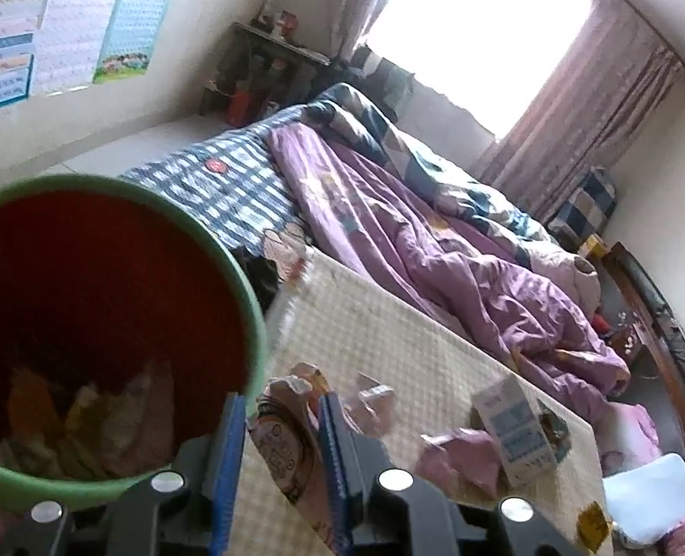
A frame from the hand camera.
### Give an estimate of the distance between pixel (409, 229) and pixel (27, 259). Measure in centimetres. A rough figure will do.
118

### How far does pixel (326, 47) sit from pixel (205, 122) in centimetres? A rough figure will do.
101

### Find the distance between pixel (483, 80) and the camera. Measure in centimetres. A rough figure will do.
250

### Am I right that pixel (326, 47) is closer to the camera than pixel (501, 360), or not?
No.

